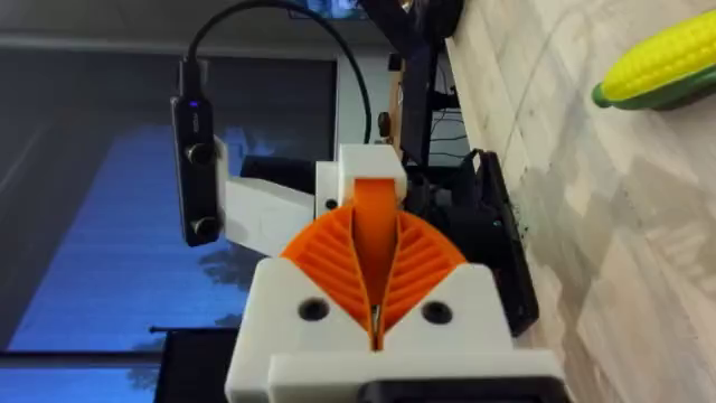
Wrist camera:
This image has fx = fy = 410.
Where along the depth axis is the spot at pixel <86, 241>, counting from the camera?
Roughly 2.31 metres.

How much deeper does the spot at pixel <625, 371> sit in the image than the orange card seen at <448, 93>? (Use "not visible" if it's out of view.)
not visible

